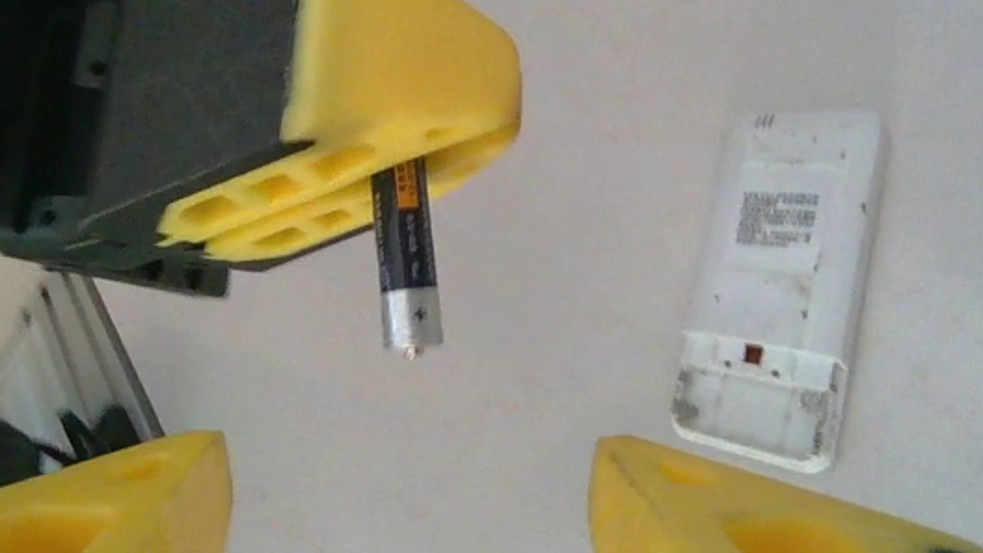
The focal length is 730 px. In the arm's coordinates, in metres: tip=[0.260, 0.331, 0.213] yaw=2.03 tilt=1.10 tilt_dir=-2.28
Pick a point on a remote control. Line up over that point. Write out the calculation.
Remote control: at (781, 291)
Going straight down, the gripper lands at: (792, 550)
Gap right in the image ≈ 0.018 m
Gap up in the image ≈ 0.079 m
Image right, in the arm's axes = (cos(yaw), sin(yaw)) = (cos(2.03), sin(2.03)) = (-0.443, 0.896)
Image up, in the arm's axes = (-sin(yaw), cos(yaw)) = (-0.896, -0.443)
Move = gap right × image right + gap up × image up = 0.018 × (-0.443, 0.896) + 0.079 × (-0.896, -0.443) = (-0.079, -0.019) m
Goal = tip + move = (0.260, 0.331) + (-0.079, -0.019) = (0.181, 0.312) m
Length of the move = √((-0.079)² + (-0.019)²) = 0.081 m
Lined up already (within 0.02 m)? 0.081 ≥ 0.02, so no
